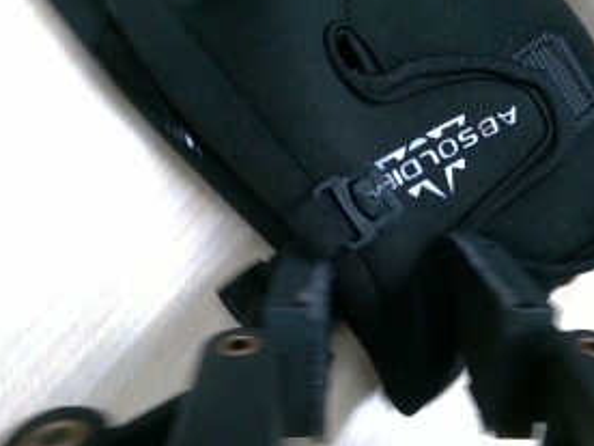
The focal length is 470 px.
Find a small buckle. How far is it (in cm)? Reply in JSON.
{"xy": [369, 203], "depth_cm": 9.5}
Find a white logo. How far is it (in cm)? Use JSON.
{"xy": [435, 149], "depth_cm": 10.4}
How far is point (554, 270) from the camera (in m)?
0.11
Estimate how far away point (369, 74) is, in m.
0.10
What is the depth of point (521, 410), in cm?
7.6
